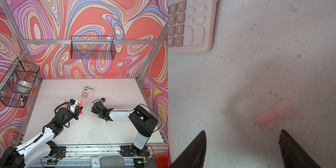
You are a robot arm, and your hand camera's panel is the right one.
Is the calculator seen at (188, 19) less than 30 centimeters from the gripper's fingertips? Answer in JSON.
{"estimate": true}
The loose pen cap seen at (274, 114), left or right of the fingertips, and how much, in cm? Answer in JSON. Positive means right.
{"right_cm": 3.4}
tcp to the loose pen cap seen at (274, 114) along the approach axis, how far
Use cm. Answer in JSON.
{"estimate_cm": 1.4}
